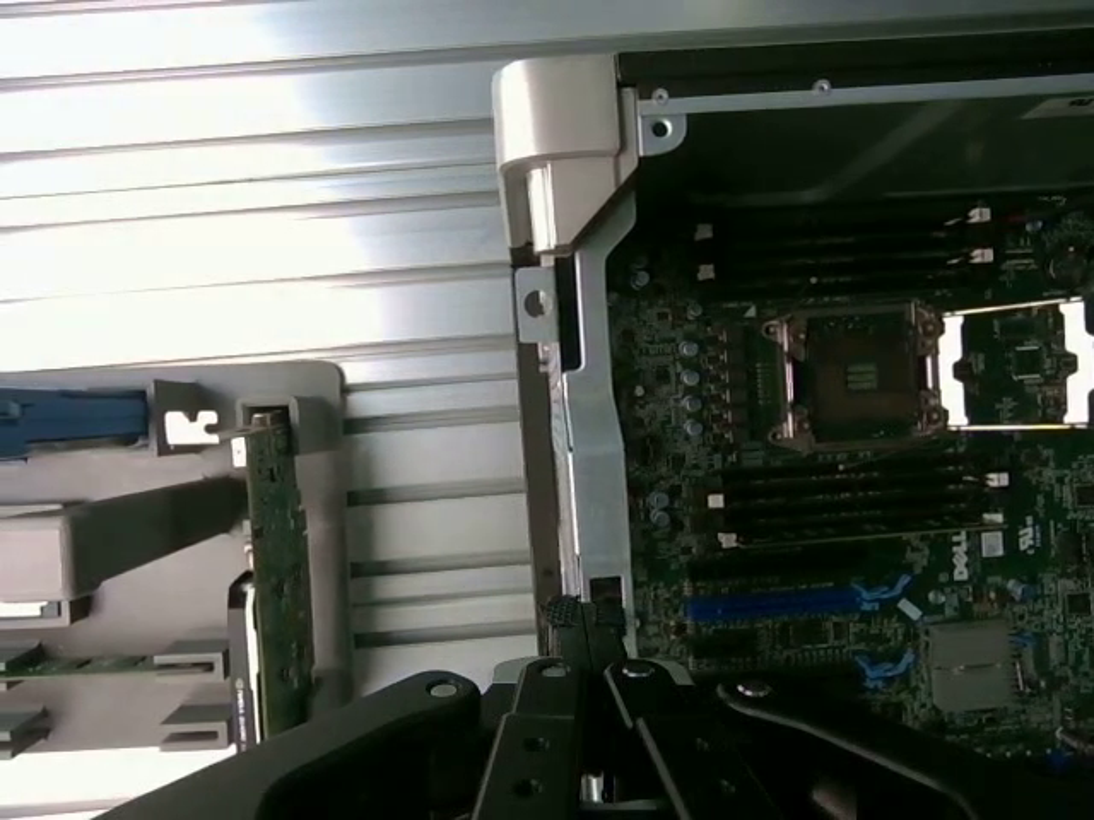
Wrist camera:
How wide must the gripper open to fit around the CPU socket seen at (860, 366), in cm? About 8.2 centimeters
